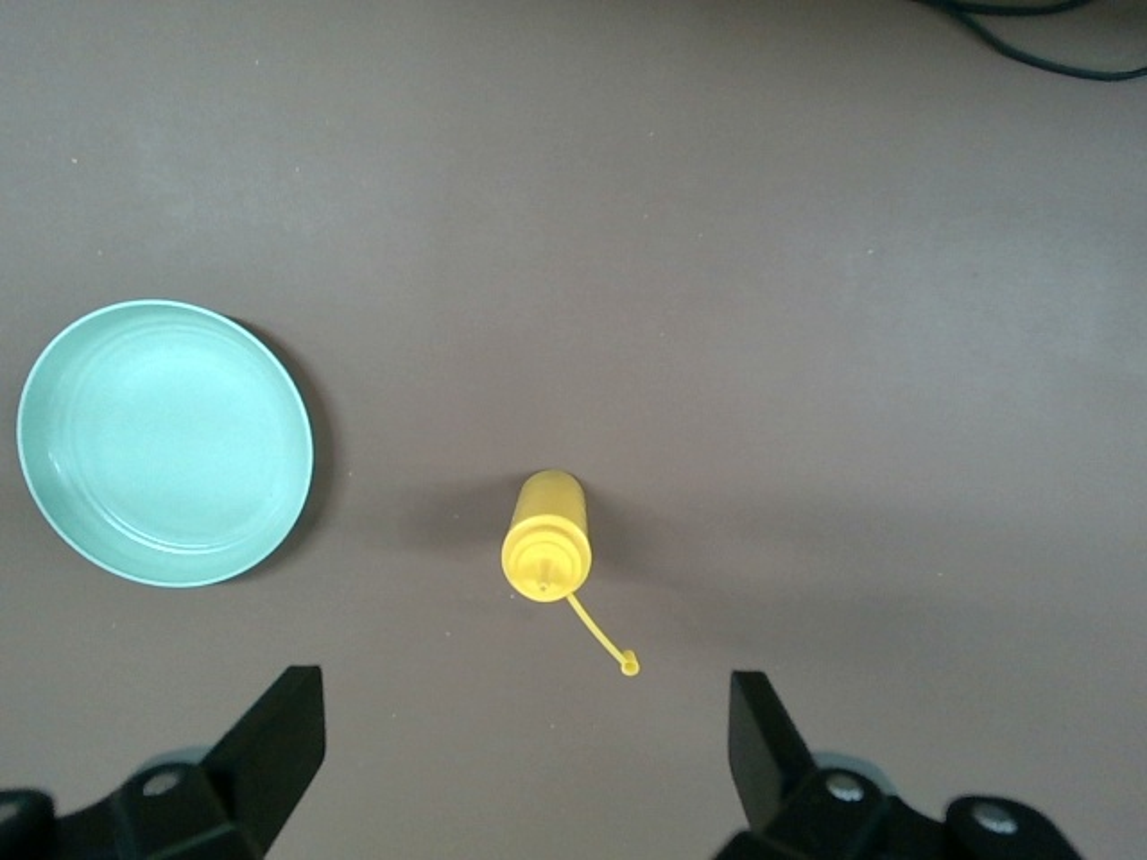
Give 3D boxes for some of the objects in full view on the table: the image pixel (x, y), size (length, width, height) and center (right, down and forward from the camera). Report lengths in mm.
yellow squeeze bottle: [547, 549]; [96, 47, 150]; [-5, 77, 431] mm
turquoise plate: [162, 441]; [193, 188, 24]; [-280, 11, 482] mm

